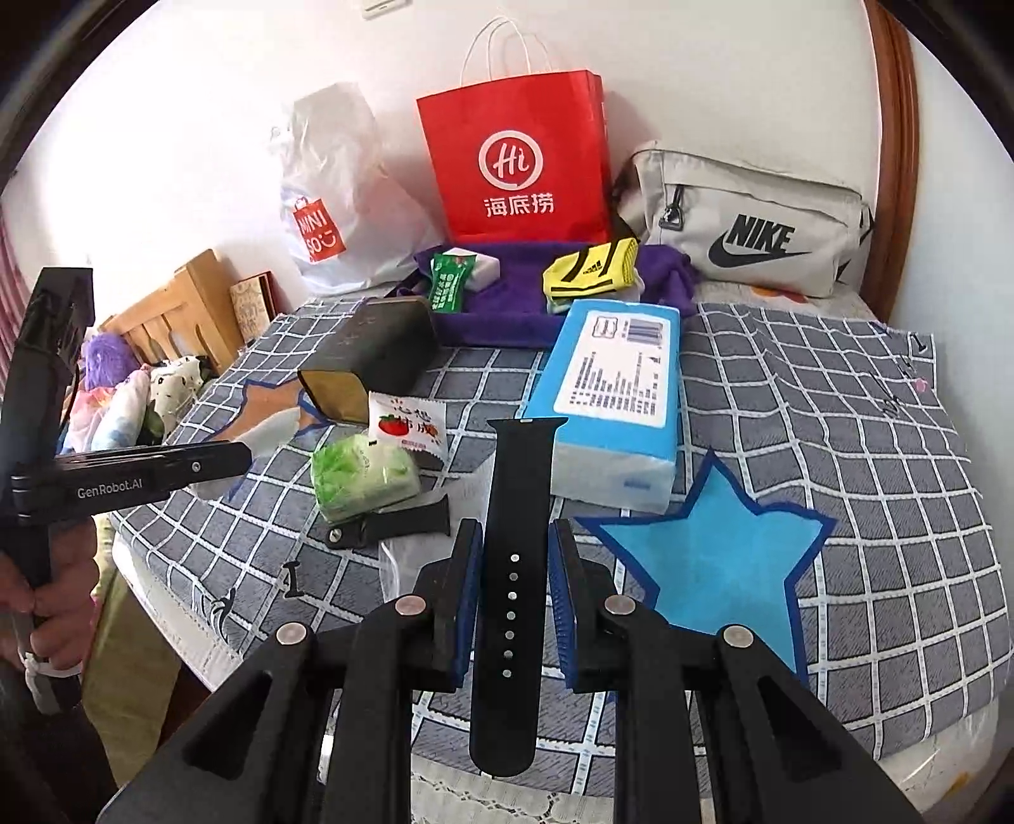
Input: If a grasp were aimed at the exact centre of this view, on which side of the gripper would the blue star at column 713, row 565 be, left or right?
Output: right
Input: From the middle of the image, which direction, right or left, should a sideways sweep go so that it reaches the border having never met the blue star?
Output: left
